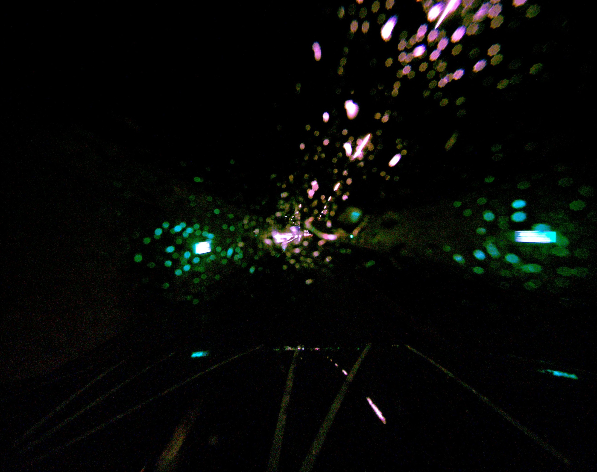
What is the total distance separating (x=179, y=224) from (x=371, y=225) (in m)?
18.9

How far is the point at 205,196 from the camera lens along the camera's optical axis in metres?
6.50

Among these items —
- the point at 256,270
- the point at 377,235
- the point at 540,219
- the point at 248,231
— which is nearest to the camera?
the point at 540,219

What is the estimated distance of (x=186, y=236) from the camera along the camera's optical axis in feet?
18.6

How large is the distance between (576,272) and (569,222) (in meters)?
1.21

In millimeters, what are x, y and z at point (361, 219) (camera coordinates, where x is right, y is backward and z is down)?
(7423, -25323, -2205)

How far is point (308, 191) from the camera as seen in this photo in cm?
1620

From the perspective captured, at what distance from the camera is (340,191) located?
15010 mm

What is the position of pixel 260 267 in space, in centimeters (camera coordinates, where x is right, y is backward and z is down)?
(-211, -1137, 159)

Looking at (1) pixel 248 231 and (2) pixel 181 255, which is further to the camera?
(1) pixel 248 231

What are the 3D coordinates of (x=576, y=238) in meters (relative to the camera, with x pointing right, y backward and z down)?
(6.51, -4.93, 0.00)

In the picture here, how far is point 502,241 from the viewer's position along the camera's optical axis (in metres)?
6.80

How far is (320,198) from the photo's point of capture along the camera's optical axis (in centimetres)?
1918

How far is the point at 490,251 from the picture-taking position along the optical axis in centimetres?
726

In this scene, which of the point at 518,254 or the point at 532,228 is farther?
the point at 518,254

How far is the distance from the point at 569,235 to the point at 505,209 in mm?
1805

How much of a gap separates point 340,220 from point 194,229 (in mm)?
38774

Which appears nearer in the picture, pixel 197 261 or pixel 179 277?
pixel 179 277

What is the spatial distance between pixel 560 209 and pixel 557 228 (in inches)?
18.7

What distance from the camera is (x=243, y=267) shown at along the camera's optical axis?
10863 millimetres

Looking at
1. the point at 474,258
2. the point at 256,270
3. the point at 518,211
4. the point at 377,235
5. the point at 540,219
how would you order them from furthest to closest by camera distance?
the point at 377,235 → the point at 256,270 → the point at 474,258 → the point at 518,211 → the point at 540,219

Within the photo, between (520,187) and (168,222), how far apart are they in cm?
968

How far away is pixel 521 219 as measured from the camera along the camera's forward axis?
6.20 m
